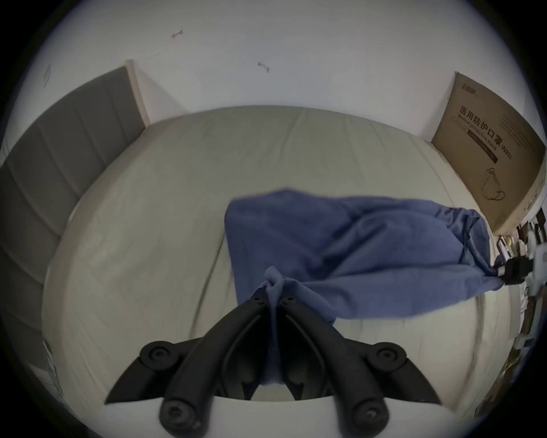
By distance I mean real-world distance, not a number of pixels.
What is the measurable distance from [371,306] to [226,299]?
0.473 ft

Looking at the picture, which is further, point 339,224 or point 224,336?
point 339,224

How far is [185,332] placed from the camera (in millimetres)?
125

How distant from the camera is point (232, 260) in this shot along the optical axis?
6.87 inches

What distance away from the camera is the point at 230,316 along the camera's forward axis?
0.233 ft

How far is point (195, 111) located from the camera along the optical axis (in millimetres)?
556

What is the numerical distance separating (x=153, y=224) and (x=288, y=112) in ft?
1.72

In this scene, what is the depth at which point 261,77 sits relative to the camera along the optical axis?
460 millimetres

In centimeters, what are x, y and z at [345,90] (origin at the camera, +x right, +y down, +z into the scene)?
(28.4, -51.4, 47.0)

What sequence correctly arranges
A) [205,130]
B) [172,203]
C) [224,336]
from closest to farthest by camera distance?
[224,336] < [172,203] < [205,130]

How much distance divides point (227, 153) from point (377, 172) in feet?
1.03

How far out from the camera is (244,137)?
1.153 feet

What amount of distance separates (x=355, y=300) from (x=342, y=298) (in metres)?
0.01

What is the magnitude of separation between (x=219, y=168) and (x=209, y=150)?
89 mm

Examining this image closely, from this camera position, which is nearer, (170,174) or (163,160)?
(170,174)

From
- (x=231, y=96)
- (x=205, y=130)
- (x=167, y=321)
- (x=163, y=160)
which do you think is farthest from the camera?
(x=231, y=96)

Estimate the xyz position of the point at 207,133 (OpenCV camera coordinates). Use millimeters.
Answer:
(-180, -235, 379)

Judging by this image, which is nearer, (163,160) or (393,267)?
(393,267)

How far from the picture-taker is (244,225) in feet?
0.64

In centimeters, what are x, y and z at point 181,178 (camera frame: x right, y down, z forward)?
(-17.3, -7.7, 26.5)

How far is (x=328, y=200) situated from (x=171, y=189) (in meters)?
0.26

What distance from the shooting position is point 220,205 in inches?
8.86

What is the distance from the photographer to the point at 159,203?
8.98 inches
